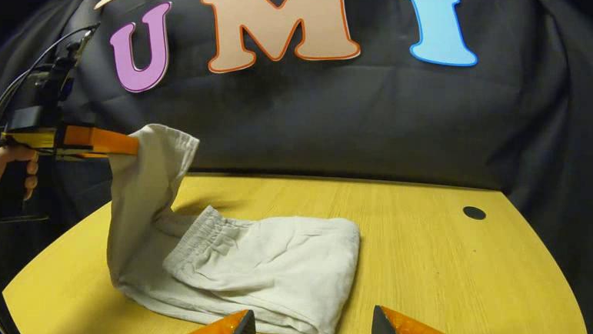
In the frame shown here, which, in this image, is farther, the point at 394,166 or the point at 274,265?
the point at 394,166

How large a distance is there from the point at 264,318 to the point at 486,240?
393mm

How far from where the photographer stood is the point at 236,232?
0.378 m

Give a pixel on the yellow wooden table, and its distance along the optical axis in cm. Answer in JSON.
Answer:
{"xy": [433, 267], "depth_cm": 29.0}

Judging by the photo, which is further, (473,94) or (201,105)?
(201,105)

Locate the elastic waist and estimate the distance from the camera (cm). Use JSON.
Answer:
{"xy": [198, 232], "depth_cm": 33.8}

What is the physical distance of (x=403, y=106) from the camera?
1.627 feet

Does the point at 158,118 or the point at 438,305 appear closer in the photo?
the point at 438,305

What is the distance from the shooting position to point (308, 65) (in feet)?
1.725

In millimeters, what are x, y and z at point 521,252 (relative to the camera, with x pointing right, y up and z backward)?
(391, -143, -268)

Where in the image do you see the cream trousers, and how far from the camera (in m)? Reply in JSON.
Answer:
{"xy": [248, 275], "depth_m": 0.271}

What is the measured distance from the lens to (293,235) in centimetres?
35.0

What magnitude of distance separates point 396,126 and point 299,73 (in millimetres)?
258

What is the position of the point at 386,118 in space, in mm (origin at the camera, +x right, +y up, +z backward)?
(196, 128, -515)

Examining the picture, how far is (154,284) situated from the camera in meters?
0.281

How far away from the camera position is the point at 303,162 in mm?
637

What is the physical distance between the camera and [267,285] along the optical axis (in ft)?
0.813

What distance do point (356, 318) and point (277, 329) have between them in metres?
0.095

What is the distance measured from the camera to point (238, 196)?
598 mm

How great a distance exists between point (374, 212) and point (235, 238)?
27.4 centimetres
